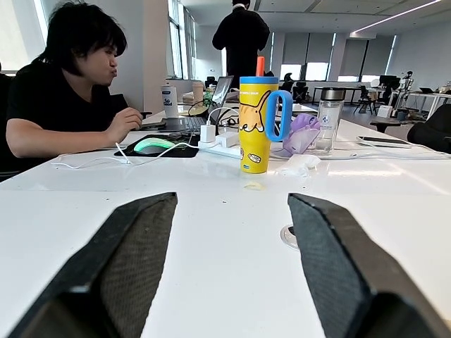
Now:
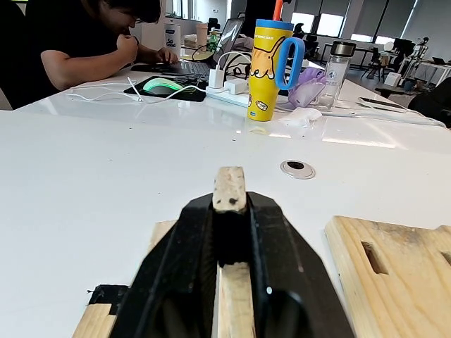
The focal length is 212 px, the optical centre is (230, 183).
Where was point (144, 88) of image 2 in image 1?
[135, 149]
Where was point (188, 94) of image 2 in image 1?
[180, 150]
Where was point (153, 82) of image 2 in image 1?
[144, 143]
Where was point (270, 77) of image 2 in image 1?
[260, 129]
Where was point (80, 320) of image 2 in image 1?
out of view
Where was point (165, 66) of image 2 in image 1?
[160, 124]
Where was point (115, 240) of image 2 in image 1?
out of view
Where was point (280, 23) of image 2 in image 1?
[264, 78]
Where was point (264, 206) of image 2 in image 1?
on the gripper
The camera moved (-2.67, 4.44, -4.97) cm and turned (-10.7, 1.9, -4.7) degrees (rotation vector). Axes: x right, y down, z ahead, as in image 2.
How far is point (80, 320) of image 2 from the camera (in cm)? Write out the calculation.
Match in image 1: out of view, so can't triangulate
Depth by eye ≈ 14.7 cm
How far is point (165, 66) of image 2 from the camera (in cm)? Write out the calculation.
Match in image 1: (160, 124)
Lens distortion: small
Without the rotation = (160, 124) rotated by (10.7, -1.9, 4.7) degrees = (154, 71)
Disparity in x = 154 - 165 = -11 px
Pixels from centre = 154 - 230 = -76 px
Depth = (focal length × move right - pixels from centre × move ahead) / disparity = (212 × (-2.67) - (-76) × (-4.97)) / (-11) = (-566.04 - 377.72) / (-11) = -943.76 / (-11) = 85.8 cm
